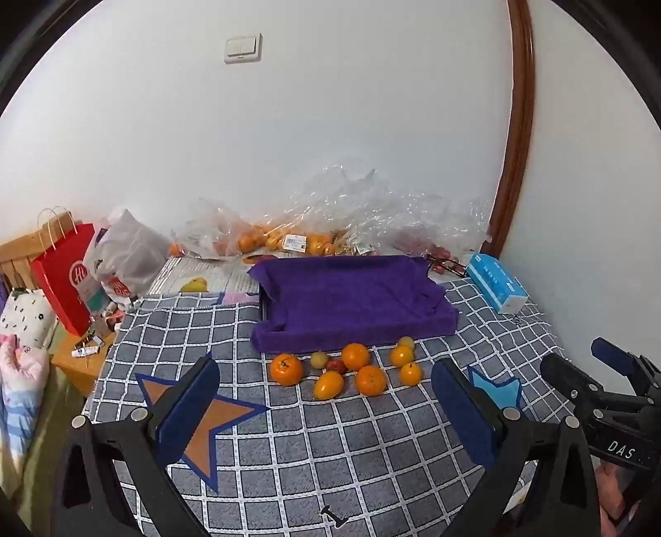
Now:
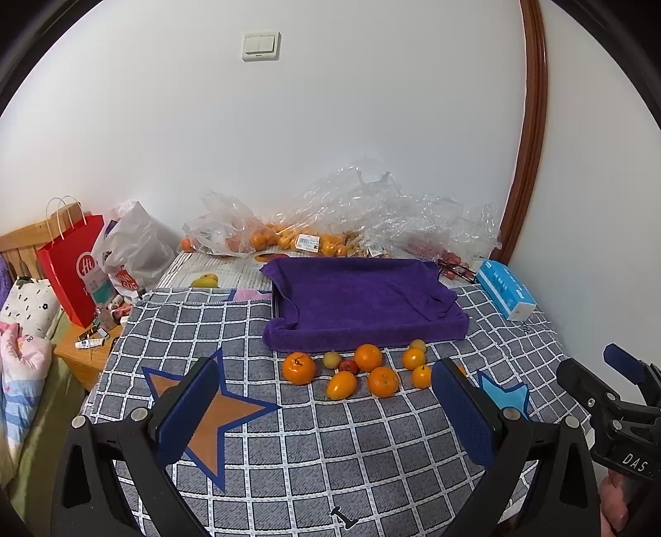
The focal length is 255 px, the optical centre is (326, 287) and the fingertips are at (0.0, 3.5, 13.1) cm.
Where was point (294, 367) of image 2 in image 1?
[281, 369]
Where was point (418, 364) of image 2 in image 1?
[406, 361]
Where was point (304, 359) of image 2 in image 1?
[290, 361]
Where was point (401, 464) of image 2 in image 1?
[390, 462]
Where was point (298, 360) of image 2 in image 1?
[285, 361]
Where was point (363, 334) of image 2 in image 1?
[352, 333]
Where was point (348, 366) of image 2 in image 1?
[335, 365]
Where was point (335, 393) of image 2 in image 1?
[322, 393]
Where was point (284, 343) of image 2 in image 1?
[271, 344]
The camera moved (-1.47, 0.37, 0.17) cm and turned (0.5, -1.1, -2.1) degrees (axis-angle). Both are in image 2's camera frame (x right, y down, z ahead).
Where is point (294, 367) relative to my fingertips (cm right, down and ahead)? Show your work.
Match in image 1: (281, 369)
Lens distortion: too large to triangulate
Depth by eye ≈ 30.4 cm
Right of the camera ≈ -3.9 cm
Down from the camera ≈ 9.9 cm
Offset = (right, down, depth) - fingertips = (-3.9, 9.9, 30.4) - (0.0, 3.5, 13.1) = (-3.9, 6.4, 17.3) cm
Would the fingertips close on that exact spot? no
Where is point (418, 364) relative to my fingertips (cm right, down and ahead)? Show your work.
Match in image 1: (406, 361)
Lens distortion: small
Without the rotation = (406, 361) rotated by (-0.5, 1.1, 2.1) degrees = (409, 367)
Parallax in x = 409 - 418 = -9 px, too small to triangulate
Depth by eye ≈ 33.9 cm
Right of the camera ≈ 13.3 cm
Down from the camera ≈ 11.1 cm
Offset = (right, down, depth) - fingertips = (13.3, 11.1, 33.9) - (0.0, 3.5, 13.1) = (13.3, 7.6, 20.8) cm
Would the fingertips close on that exact spot? no
